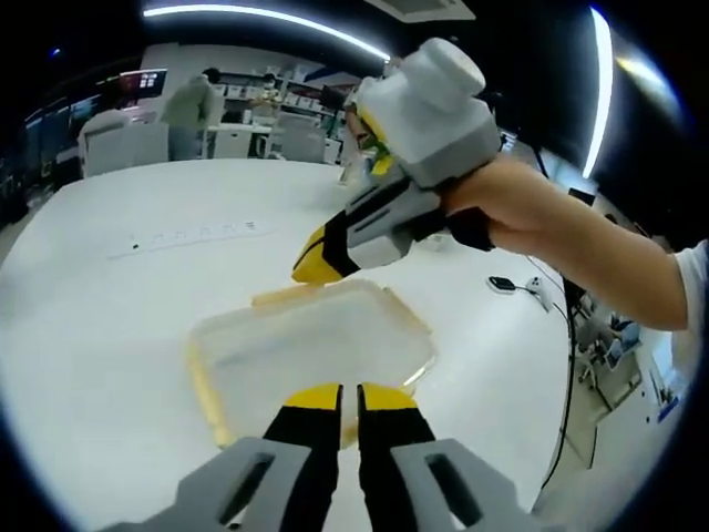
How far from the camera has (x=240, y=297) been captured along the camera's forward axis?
25.4cm

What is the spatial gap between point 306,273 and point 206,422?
154 millimetres

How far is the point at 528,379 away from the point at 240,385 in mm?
401

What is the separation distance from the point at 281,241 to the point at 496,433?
42.0cm

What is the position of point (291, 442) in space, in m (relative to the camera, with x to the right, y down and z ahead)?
(-0.019, 0.053, 0.058)

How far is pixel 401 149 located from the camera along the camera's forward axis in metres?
0.110

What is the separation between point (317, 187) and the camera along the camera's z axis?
67.7 centimetres

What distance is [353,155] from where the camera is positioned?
69.9 cm

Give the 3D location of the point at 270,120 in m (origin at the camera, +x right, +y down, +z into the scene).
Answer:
(-1.360, -2.611, 3.171)

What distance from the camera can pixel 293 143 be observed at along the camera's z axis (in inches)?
85.64

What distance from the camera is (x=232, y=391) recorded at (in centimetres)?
16.3

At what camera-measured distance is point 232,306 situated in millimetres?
239

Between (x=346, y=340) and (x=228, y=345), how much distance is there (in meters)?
0.124

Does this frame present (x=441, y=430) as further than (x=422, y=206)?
Yes

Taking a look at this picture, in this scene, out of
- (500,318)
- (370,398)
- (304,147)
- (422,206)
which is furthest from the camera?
(304,147)

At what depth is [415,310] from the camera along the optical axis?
334 mm

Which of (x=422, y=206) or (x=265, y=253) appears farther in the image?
(x=265, y=253)

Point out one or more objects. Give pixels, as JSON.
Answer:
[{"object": "clear rectangular plastic food container", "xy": [310, 353]}, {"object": "round white table", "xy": [100, 288]}, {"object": "yellow latch", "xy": [291, 295]}]
